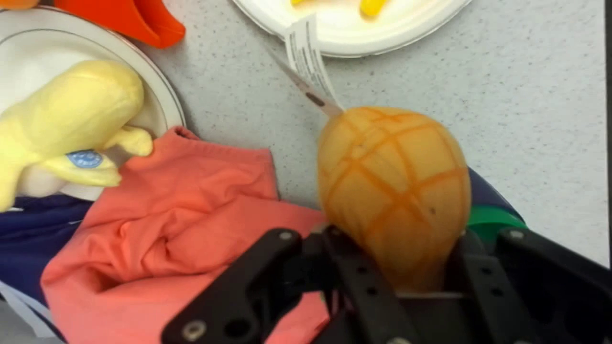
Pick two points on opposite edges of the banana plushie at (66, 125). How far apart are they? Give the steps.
Actual size ≈ 6.7 cm
Edge pixels: (56, 77), (80, 184)
Size in the image = √((80 - 56)² + (184 - 77)²) = 110 px
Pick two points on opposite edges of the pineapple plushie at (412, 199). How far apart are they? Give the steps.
Actual size ≈ 5.4 cm
Edge pixels: (321, 199), (470, 199)
Size in the image = 470 - 321 = 149 px
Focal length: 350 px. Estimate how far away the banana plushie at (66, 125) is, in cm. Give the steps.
Depth = focal length · actual size / size in the image = 350 · 6.7 / 110 = 21.3 cm
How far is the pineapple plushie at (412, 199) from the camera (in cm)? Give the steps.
Depth = focal length · actual size / size in the image = 350 · 5.4 / 149 = 12.7 cm
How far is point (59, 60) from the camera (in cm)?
24.2
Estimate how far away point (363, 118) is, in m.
0.135
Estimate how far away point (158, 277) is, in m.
0.274
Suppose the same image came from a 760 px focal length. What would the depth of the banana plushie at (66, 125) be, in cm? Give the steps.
Depth = focal length · actual size / size in the image = 760 · 6.7 / 110 = 46.3 cm
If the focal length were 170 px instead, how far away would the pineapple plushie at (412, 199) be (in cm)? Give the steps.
Depth = focal length · actual size / size in the image = 170 · 5.4 / 149 = 6.2 cm
